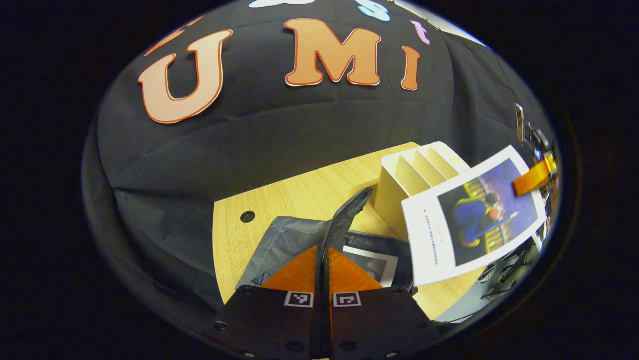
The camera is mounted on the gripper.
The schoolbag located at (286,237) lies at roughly 0.387 m from the camera.
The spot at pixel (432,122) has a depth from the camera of 0.874 m.
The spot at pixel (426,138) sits 0.981 m from the camera.
